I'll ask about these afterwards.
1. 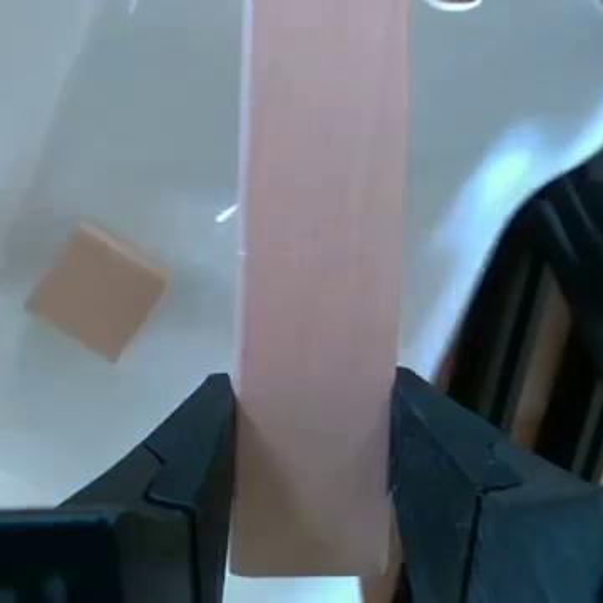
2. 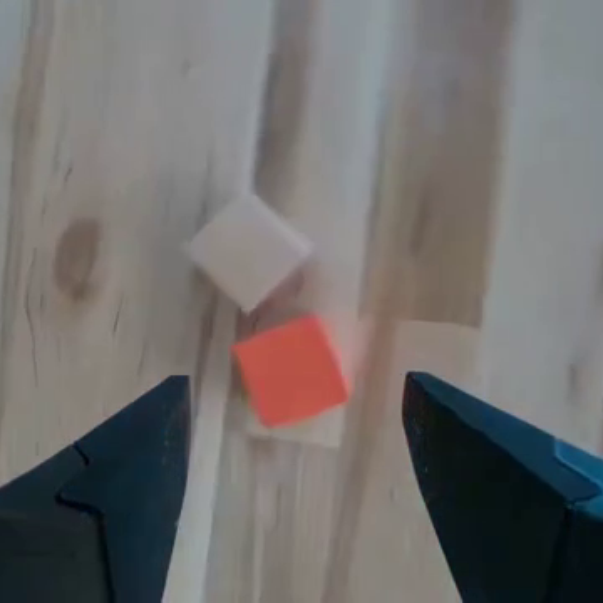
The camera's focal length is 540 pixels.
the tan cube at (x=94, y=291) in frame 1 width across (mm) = 31
